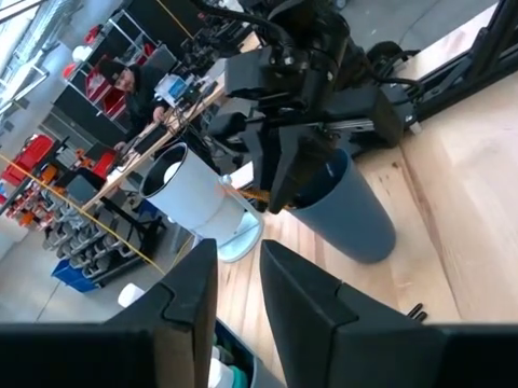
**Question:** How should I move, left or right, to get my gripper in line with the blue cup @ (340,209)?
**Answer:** right

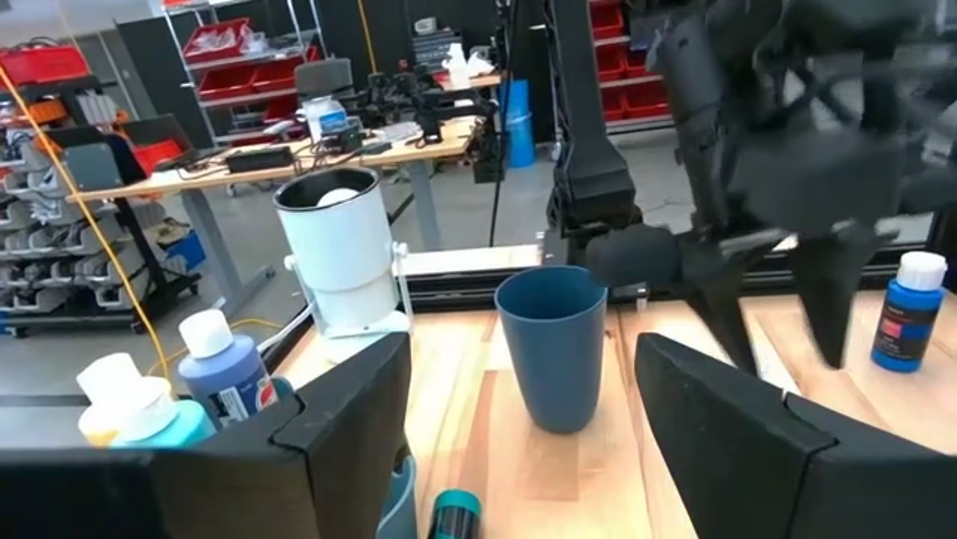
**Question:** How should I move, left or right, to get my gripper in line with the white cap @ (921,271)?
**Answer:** right

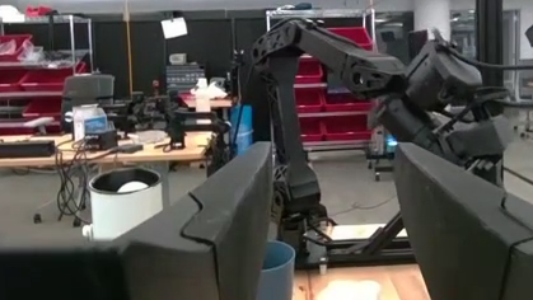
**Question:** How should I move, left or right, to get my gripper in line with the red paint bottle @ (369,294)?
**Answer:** right

